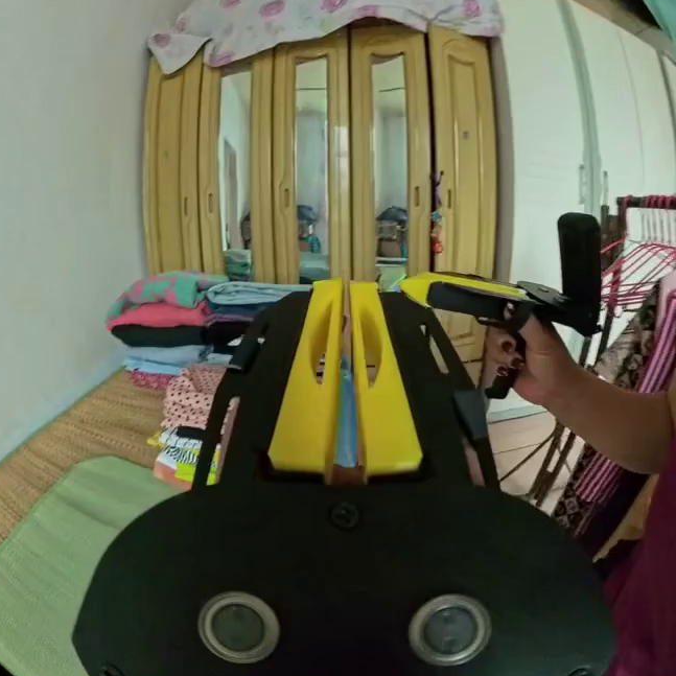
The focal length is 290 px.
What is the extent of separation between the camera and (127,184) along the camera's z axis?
1.342 m

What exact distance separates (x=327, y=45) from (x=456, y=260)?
155.1cm

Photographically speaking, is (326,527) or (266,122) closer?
(326,527)

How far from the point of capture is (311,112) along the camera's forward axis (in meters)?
1.395

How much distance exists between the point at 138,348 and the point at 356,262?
128.2cm

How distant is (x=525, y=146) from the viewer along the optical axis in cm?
132.0

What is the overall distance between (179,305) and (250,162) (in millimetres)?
934

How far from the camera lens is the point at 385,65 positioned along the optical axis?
1.259 meters

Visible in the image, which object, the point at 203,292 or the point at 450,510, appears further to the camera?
the point at 203,292

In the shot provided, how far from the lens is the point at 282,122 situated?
53.30 inches

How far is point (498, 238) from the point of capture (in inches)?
64.66

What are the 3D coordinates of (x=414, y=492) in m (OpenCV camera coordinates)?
(0.015, 0.032, 0.055)

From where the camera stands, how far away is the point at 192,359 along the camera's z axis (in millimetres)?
1253

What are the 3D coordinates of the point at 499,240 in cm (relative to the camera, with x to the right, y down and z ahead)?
(104.1, -59.5, 163.6)

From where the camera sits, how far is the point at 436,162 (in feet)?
4.648

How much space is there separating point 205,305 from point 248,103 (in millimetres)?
1261

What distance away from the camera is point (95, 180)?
108.7 centimetres

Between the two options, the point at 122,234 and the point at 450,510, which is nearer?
the point at 450,510

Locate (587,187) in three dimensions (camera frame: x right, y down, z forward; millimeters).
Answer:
(1739, -968, 1395)

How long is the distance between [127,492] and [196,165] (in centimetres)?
166.4

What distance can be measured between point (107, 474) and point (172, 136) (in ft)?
5.883
